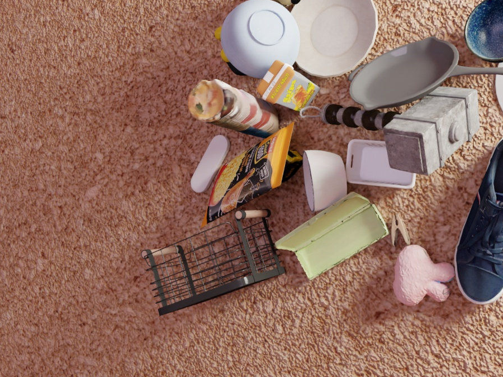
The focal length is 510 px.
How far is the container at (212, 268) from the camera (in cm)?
99.2
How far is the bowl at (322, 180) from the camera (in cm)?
94.4
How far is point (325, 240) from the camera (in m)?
0.928
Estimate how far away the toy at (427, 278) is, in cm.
89.9
